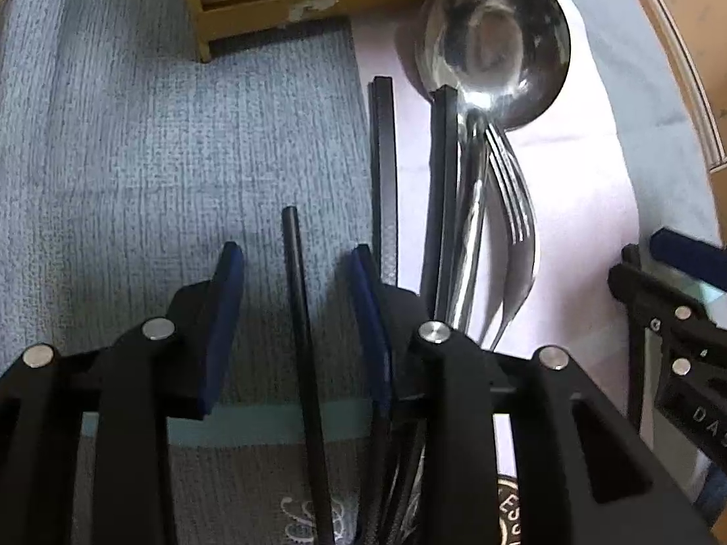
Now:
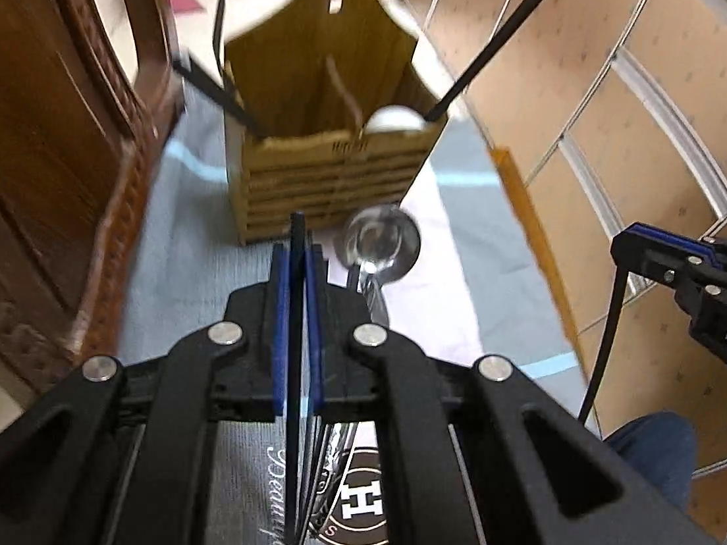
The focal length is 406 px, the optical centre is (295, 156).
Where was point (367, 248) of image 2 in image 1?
[472, 53]
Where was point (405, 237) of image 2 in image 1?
[555, 35]
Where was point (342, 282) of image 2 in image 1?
[422, 124]
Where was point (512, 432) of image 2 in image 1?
on the gripper
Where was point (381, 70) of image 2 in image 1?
out of view
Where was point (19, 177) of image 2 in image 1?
out of view
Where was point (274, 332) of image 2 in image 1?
on the gripper
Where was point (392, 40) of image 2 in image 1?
out of view
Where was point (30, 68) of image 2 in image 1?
out of view
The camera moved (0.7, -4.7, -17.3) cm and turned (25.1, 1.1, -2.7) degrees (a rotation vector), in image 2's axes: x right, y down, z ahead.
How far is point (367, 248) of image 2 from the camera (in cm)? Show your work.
In image 1: (472, 53)
Lens distortion: too large to triangulate
Depth by eye ≈ 31.2 cm
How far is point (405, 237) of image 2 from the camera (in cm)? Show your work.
In image 1: (555, 35)
Lens distortion: too large to triangulate
Depth by eye ≈ 30.7 cm
